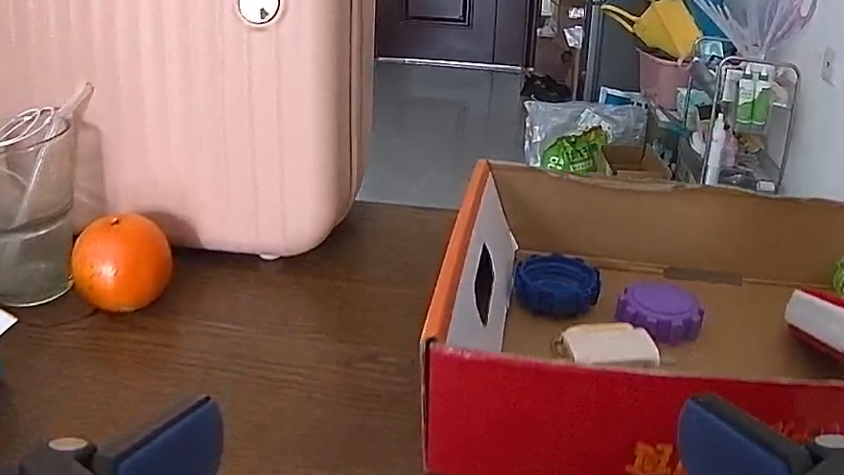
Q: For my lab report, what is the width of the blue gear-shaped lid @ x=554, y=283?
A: about 5.3 centimetres
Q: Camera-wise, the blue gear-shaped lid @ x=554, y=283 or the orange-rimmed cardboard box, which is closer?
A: the orange-rimmed cardboard box
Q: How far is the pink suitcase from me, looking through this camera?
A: about 39.6 centimetres
